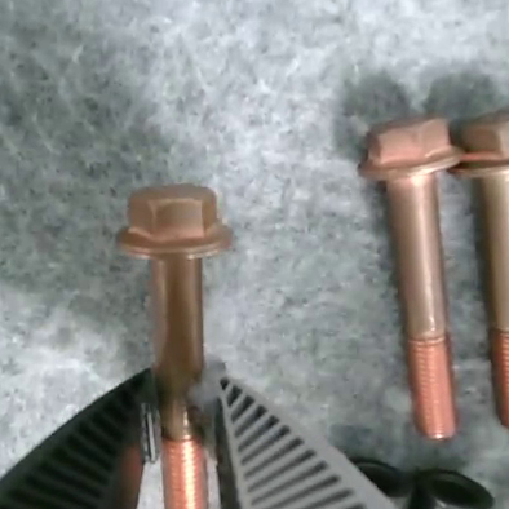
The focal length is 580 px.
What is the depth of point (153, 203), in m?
0.106
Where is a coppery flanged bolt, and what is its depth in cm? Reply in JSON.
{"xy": [504, 145], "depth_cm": 11.4}
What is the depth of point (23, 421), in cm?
14.1
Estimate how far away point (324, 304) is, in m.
0.136
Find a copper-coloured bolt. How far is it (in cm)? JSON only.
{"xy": [173, 229], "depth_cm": 10.8}
